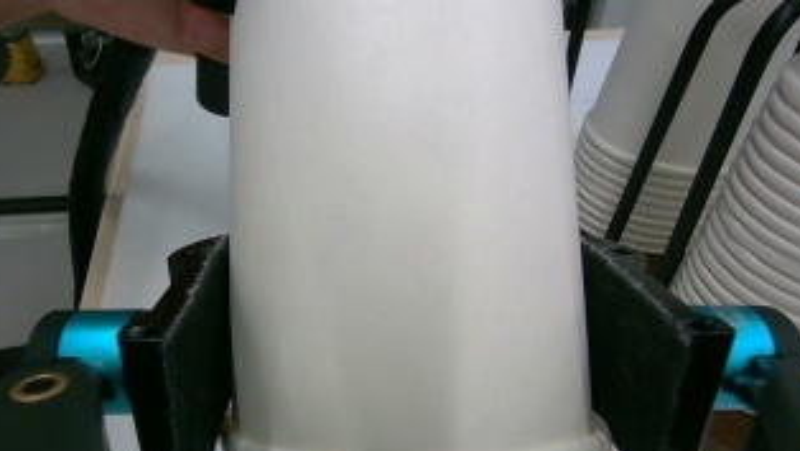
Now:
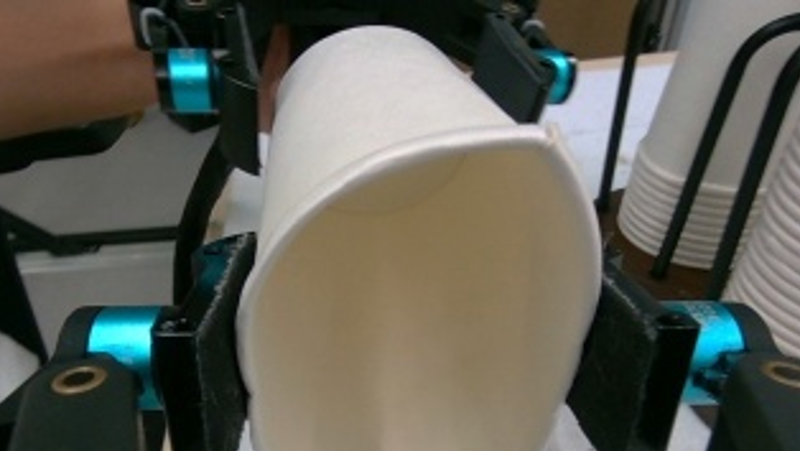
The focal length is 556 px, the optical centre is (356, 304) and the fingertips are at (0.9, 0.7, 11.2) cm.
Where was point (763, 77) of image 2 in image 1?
[733, 44]
